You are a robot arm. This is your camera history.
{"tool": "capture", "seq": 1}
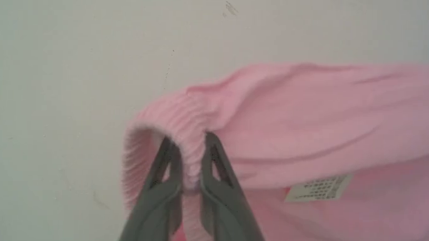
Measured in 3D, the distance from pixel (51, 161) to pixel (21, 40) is 9.9 cm.
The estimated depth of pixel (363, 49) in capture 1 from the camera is 32.1 cm.
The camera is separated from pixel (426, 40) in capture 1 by 33.7 cm.
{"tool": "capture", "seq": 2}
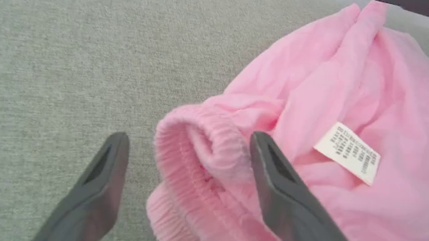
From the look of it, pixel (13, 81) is 14.3 cm from the camera.
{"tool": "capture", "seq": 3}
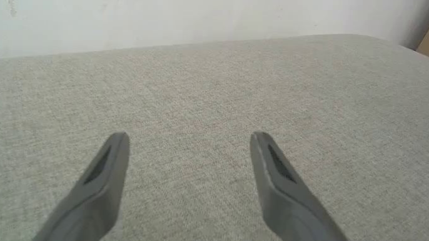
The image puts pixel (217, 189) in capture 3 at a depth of 15.4 cm.
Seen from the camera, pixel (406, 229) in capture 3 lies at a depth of 15.7 cm.
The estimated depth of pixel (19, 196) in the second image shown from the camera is 12.0 cm.
